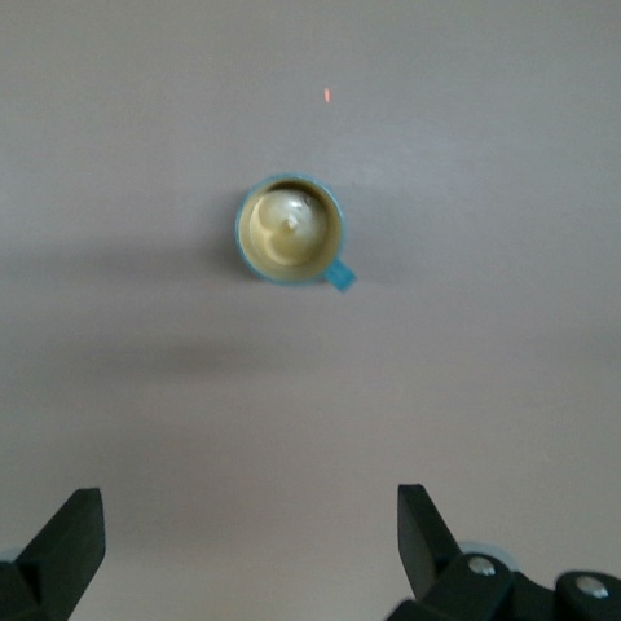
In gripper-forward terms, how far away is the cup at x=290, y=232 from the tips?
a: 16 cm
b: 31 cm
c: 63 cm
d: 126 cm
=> b
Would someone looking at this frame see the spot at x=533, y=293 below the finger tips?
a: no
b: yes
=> a
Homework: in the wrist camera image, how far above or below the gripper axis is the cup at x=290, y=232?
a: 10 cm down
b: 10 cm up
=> b
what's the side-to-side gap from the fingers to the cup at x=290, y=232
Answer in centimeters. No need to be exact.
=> 2 cm to the right
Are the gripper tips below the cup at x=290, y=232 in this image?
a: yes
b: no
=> a
